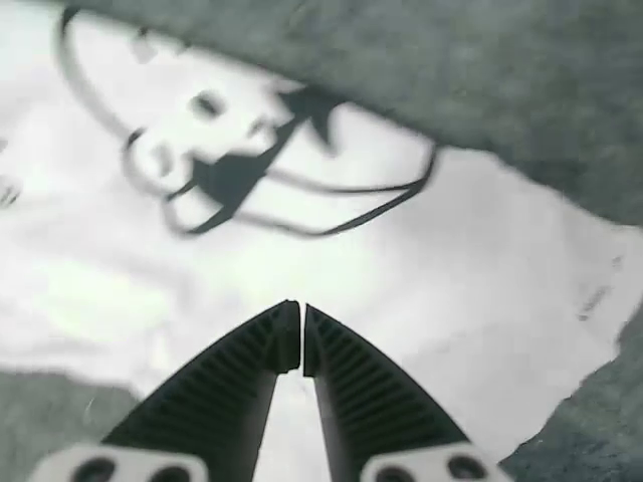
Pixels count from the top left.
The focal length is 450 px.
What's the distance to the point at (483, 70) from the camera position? approx. 6.8 in
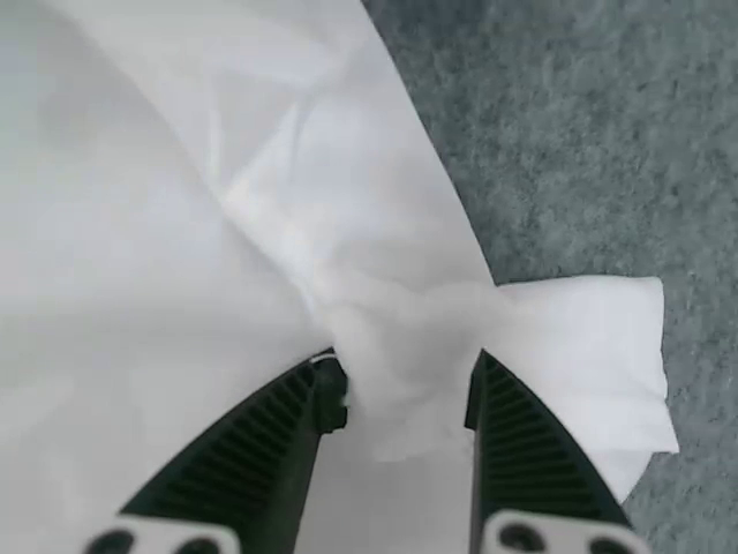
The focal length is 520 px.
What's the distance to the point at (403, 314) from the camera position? approx. 5.1 in
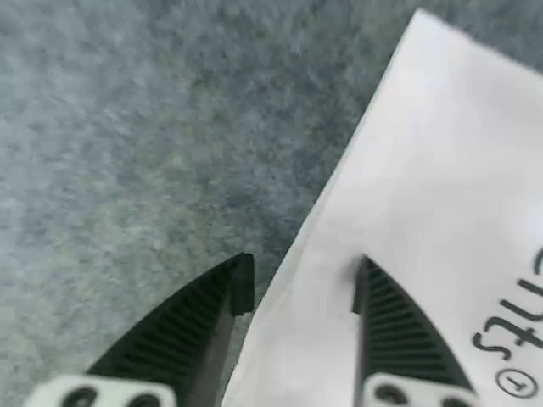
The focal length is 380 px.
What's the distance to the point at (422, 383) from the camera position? approx. 3.0 in
